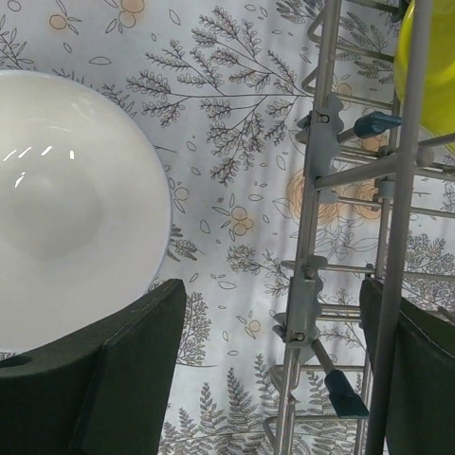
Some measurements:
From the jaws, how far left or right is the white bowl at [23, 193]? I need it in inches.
left by 5.1
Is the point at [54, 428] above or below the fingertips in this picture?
below
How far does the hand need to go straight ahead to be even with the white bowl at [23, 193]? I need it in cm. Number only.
6.6
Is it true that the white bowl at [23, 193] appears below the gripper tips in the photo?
no
